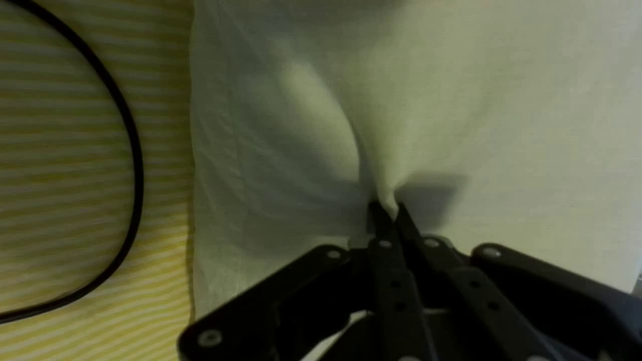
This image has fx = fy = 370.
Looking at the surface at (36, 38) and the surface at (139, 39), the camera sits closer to the surface at (36, 38).
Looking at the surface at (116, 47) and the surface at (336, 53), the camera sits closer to the surface at (336, 53).
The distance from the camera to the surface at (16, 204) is 183mm.
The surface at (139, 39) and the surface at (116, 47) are 12mm apart.
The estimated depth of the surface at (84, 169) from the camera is 197mm.
